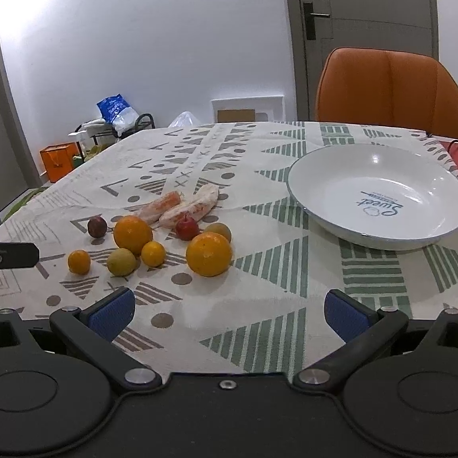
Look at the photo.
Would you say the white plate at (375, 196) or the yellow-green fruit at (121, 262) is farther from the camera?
white plate
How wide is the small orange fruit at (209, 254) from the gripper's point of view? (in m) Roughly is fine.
0.04
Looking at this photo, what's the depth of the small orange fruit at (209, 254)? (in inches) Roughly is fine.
10
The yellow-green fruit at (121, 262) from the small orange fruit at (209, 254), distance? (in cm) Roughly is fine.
9
